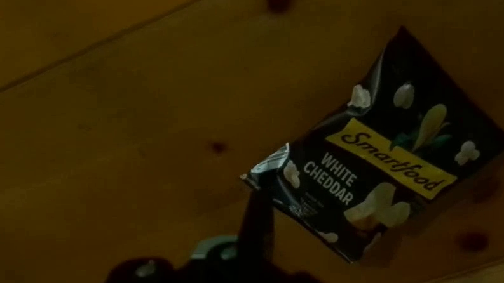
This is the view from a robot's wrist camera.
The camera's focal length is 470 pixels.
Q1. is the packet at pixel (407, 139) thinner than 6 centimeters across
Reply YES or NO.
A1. NO.

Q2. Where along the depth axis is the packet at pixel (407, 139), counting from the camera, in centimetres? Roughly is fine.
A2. 32

